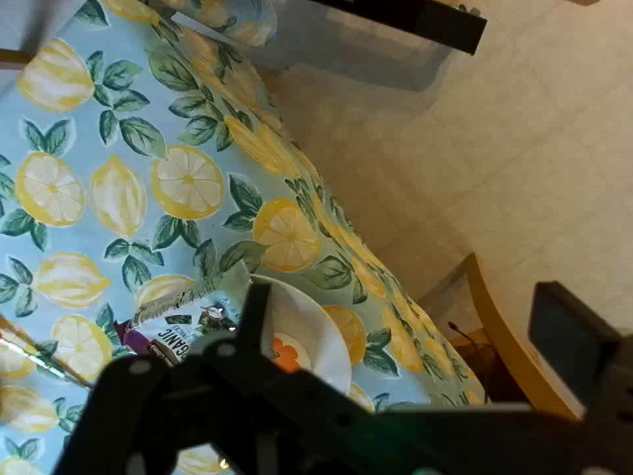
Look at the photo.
From the camera, how far is the spot at (489,198) (cm)? Number only.
Answer: 113.5
Depth reading at the spot at (618,289) (cm)? Number only.
Answer: 116.7
How far into the scene is the spot at (353,92), counting from the camera (cm)? Number only.
Answer: 109.5
